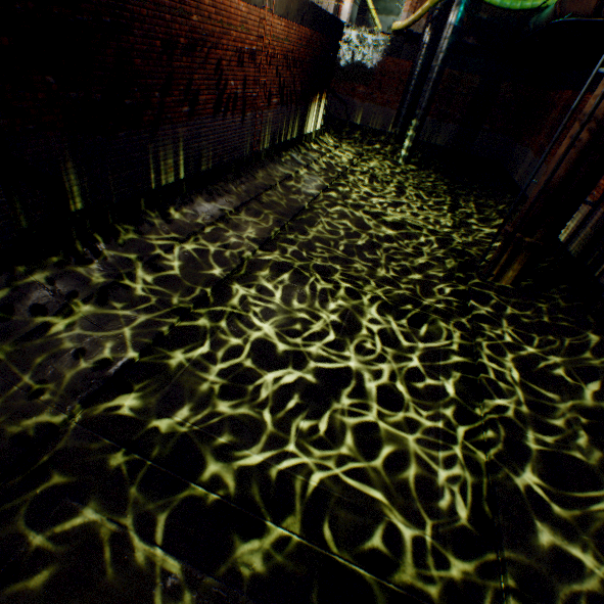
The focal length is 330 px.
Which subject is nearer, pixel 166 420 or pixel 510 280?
pixel 166 420

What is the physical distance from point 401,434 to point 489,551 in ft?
5.02

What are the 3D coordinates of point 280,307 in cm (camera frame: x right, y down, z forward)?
(-43, 11, 653)

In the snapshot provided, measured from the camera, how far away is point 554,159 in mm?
7196

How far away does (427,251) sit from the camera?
10.0 meters

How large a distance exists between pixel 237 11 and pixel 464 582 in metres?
11.2

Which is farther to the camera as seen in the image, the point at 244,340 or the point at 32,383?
the point at 244,340

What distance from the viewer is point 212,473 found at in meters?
3.60

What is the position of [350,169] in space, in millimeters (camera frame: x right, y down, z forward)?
(2243, -6229, 15619)

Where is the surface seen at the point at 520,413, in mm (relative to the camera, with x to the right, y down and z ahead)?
(3355, 1716, 5072)

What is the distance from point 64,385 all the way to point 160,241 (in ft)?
11.2

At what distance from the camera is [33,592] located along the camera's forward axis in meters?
2.68

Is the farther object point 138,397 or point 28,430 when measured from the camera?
point 138,397

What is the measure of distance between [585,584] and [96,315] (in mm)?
6721

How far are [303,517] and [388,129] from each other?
2234 centimetres

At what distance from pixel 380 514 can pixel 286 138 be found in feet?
44.0

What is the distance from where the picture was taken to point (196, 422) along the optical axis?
13.6ft

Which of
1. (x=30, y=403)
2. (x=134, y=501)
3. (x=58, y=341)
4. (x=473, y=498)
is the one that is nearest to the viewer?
(x=134, y=501)

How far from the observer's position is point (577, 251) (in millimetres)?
8673

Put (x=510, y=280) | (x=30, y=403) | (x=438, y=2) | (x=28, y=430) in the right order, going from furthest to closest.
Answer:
(x=438, y=2) → (x=510, y=280) → (x=30, y=403) → (x=28, y=430)

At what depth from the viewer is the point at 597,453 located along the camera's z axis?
14.5 ft

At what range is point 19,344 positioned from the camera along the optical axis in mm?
4080

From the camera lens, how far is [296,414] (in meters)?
4.64
